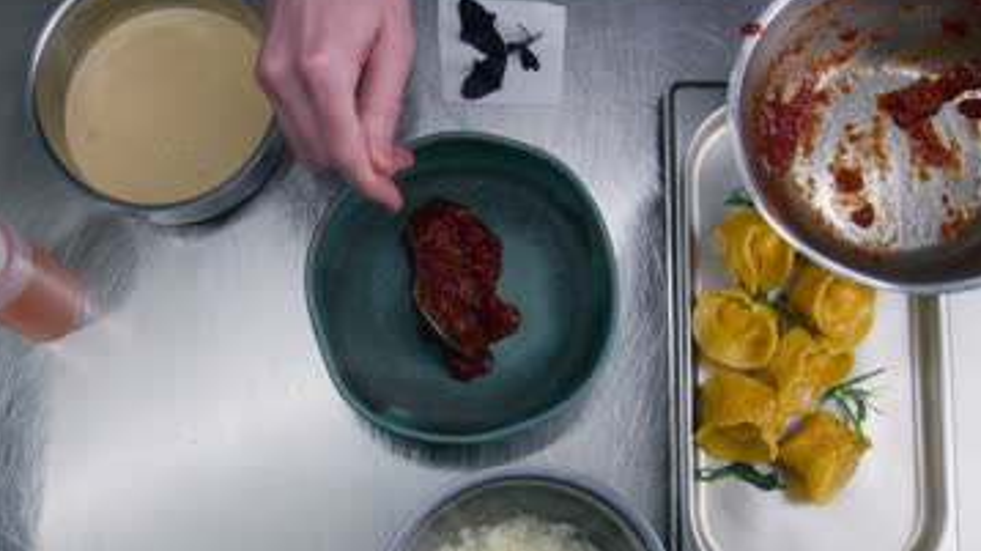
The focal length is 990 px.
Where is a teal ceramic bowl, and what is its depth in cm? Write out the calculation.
Location: (530, 283)
Edges: (332, 376), (598, 212)
Apparent size = sqrt((598 - 332)**2 + (376 - 212)**2) = 312 px
Actual size ~ 19.0 cm
Depth = focal length * actual size / apparent size = 990 * 19.0 / 312 = 60.3 cm
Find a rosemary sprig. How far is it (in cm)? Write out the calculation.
Location: (743, 475)
Edges: (697, 472), (782, 481)
Apparent size = sqrt((782 - 697)**2 + (481 - 472)**2) = 85 px
Actual size ~ 5.1 cm
Depth = focal length * actual size / apparent size = 990 * 5.1 / 85 = 59.4 cm
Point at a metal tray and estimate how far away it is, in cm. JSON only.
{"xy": [889, 478], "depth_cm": 60.9}
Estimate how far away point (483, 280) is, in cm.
58.3
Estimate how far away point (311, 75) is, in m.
0.488
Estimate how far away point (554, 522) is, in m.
0.586
